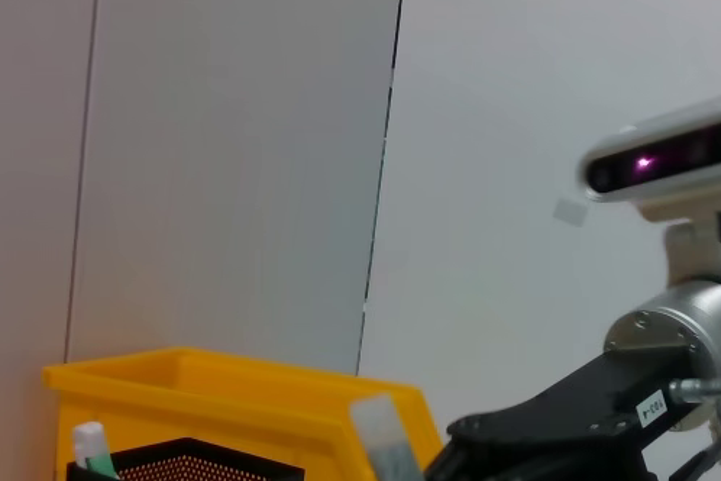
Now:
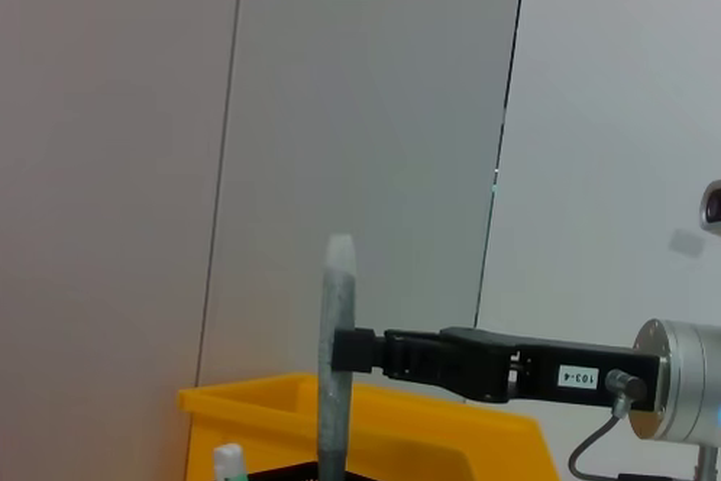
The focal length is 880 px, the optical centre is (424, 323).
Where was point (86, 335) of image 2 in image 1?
out of view
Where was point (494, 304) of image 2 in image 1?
[383, 273]
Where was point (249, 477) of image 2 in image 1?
[113, 456]
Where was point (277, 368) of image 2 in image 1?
[153, 342]
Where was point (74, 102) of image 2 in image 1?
out of view
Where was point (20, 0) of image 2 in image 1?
out of view
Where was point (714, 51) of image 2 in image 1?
[593, 21]
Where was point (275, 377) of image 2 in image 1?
[152, 351]
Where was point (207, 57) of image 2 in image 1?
[66, 15]
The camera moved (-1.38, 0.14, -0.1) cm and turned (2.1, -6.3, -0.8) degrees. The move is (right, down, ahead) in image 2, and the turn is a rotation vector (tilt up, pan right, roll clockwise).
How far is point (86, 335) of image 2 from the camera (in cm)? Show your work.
In image 1: out of view, so can't triangulate
Estimated depth ≈ 48.0 cm
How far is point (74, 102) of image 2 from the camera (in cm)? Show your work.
In image 1: out of view, so can't triangulate
Estimated depth ≈ 45.3 cm
